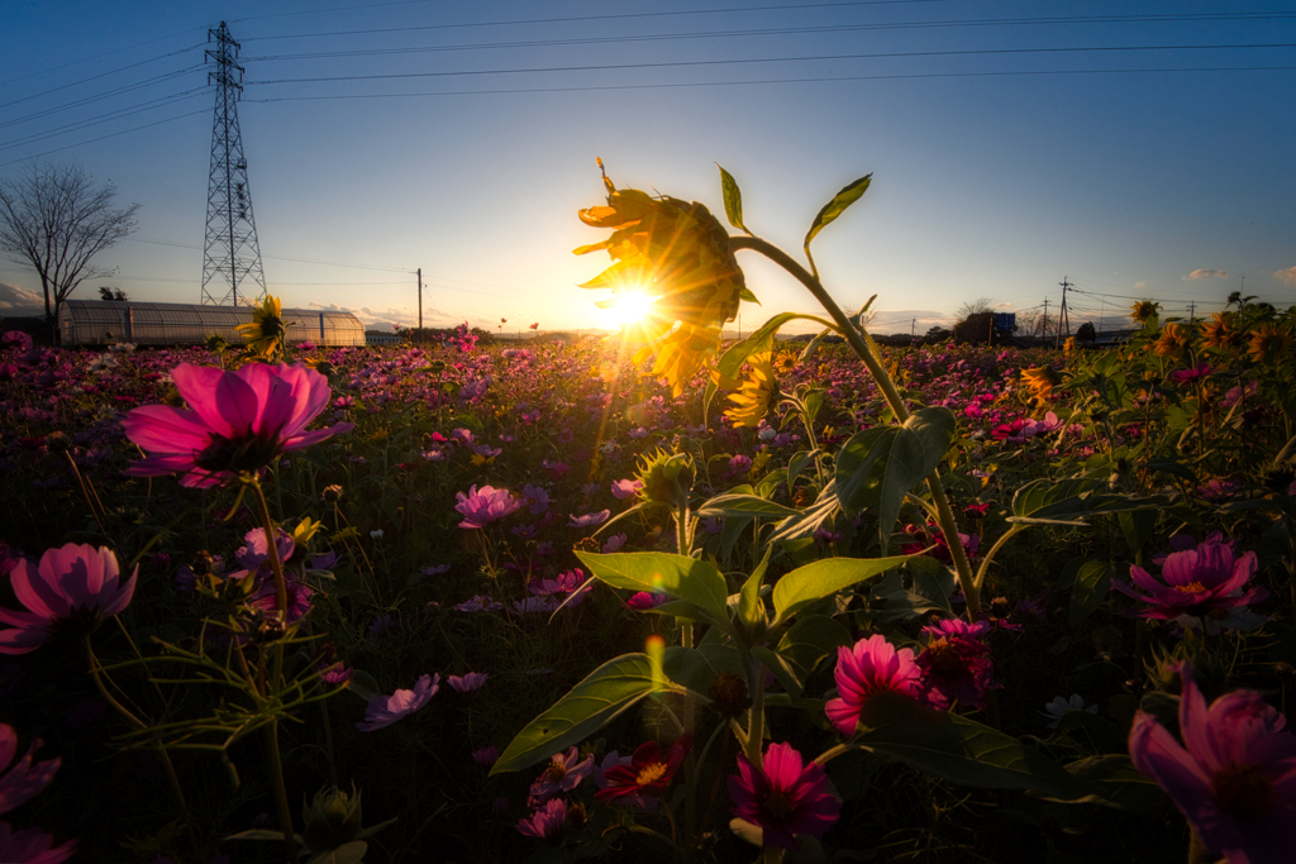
Depth comparison of the green leaf at column 961, row 749 and the sunflower stem at column 887, row 395: the farther is the sunflower stem.
The depth of the sunflower at column 667, row 273 is 61 cm.
The segment joining the sunflower stem at column 887, row 395 and the sunflower at column 667, row 273 has a length of 23 cm.
The longest visible dimension of the green leaf at column 961, row 749 is 17 cm.
